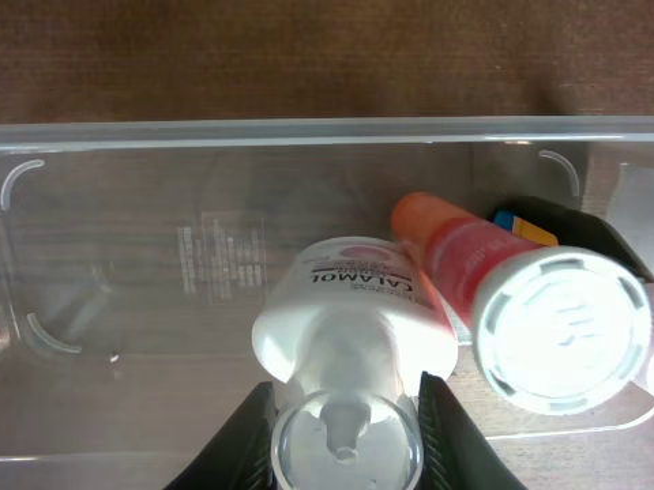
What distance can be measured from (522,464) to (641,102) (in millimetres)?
217

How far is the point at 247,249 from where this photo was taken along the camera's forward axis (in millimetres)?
223

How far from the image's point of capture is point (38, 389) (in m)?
0.240

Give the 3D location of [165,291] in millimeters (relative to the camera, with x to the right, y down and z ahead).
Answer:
(-83, 24, 227)

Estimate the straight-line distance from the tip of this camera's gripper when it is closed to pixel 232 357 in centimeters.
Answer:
15.6

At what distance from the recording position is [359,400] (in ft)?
0.262

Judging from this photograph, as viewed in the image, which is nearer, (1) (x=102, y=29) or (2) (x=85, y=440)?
(1) (x=102, y=29)

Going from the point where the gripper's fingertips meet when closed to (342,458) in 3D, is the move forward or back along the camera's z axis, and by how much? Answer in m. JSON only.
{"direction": "back", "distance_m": 0.019}

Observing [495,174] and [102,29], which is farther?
[495,174]

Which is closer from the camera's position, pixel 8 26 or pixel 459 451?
pixel 459 451

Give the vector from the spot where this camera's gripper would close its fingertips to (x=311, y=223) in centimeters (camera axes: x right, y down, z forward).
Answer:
(-0.8, -4.5, 12.6)

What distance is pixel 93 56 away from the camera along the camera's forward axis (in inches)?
7.64

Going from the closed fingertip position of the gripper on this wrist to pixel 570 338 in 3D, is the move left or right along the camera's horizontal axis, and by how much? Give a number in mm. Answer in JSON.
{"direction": "right", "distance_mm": 48}

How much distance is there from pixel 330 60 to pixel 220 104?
5.4 centimetres

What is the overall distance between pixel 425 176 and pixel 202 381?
0.162 metres

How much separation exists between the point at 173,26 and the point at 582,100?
7.58 inches

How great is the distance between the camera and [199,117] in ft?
0.668

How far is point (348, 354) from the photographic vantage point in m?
0.092

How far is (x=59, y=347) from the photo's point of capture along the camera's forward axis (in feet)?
0.765

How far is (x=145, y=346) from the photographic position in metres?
0.236

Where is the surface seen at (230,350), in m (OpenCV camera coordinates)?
(-0.052, 0.057, 0.239)

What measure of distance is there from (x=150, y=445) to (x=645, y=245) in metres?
0.273

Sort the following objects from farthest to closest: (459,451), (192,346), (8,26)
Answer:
1. (192,346)
2. (8,26)
3. (459,451)

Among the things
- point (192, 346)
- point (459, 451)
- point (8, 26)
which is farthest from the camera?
point (192, 346)

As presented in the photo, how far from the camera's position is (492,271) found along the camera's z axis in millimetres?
101

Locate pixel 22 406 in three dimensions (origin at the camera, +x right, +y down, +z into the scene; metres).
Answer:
(-0.168, 0.089, 0.243)

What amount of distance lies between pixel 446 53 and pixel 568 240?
0.100m
